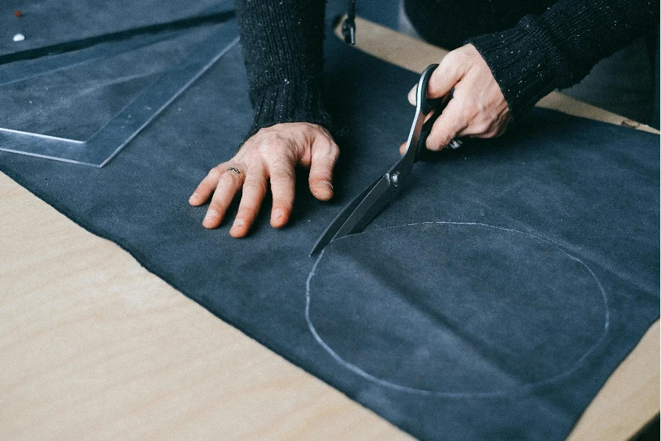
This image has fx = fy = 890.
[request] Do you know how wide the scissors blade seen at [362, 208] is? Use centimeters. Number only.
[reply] 2.7
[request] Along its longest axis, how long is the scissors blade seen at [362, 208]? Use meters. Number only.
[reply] 0.128
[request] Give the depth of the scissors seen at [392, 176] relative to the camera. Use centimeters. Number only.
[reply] 86.8
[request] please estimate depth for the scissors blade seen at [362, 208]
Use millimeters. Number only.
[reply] 835
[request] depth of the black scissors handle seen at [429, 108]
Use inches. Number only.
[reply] 36.6
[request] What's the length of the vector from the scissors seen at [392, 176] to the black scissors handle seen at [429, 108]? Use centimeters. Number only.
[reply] 10.5
